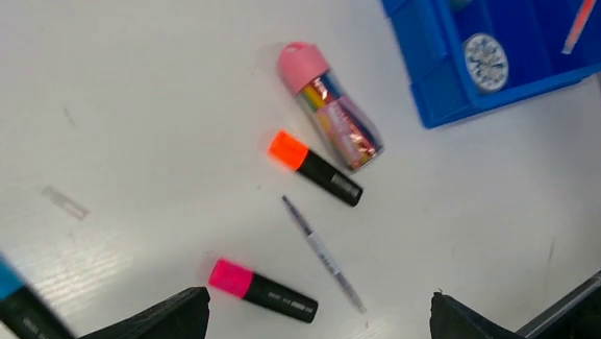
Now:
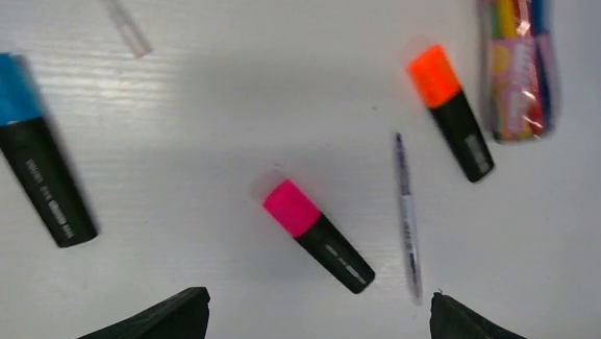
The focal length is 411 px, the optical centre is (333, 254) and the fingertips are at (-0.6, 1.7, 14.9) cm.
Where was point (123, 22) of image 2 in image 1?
[64, 202]
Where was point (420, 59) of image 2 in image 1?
[274, 143]
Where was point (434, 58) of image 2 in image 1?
[283, 139]
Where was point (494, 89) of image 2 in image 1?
[331, 140]
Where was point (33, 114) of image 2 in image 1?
[17, 285]
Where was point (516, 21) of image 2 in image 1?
[320, 96]
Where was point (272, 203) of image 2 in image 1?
[215, 279]
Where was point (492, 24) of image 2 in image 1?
[308, 104]
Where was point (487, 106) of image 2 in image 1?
[334, 152]
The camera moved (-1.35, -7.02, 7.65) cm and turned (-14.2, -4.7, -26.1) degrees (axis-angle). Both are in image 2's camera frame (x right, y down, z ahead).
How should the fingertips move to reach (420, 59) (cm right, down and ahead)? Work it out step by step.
Match in image 1: (274, 143)
Lens distortion: small
With the camera's turn undone = (274, 143) rotated by (14.2, 4.7, 26.1) degrees = (388, 18)
Disparity in y = 18 − 59 = -41 px
Pixels from centre = 18 − 254 = -236 px
Depth = (focal length × move down − pixels from centre × move ahead) ÷ disparity = (411 × (-7.02) − (-236) × 7.65) ÷ (-41) = (-2885.22 − (-1805.4)) ÷ (-41) = -1079.82 ÷ (-41) = 26.3 cm
Right of the camera = (x − centre x) × depth ÷ focal length = (420 − 333) × 26.3 ÷ 411 = 5.6 cm
Down from the camera = (y − centre y) × depth ÷ focal length = (59 − 254) × 26.3 ÷ 411 = -12.5 cm
From the fingertips = (right, down, depth) − fingertips = (5.6, -12.5, 26.3) − (-0.6, 1.7, 14.9) = (6.2, -14.2, 11.4) cm
Between the fingers? no
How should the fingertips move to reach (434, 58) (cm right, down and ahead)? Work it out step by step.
Match in image 1: (283, 139)
Lens distortion: small
With the camera's turn undone = (283, 139) rotated by (14.2, 4.7, 26.1) degrees = (399, 18)
Disparity in y = 18 − 58 = -40 px
Pixels from centre = 18 − 254 = -236 px
Depth = (focal length × move down − pixels from centre × move ahead) ÷ disparity = (411 × (-7.02) − (-236) × 7.65) ÷ (-40) = (-2885.22 − (-1805.4)) ÷ (-40) = -1079.82 ÷ (-40) = 27.0 cm
Right of the camera = (x − centre x) × depth ÷ focal length = (434 − 333) × 27.0 ÷ 411 = 6.6 cm
Down from the camera = (y − centre y) × depth ÷ focal length = (58 − 254) × 27.0 ÷ 411 = -12.9 cm
From the fingertips = (right, down, depth) − fingertips = (6.6, -12.9, 27.0) − (-0.6, 1.7, 14.9) = (7.2, -14.6, 12.1) cm
Between the fingers? no
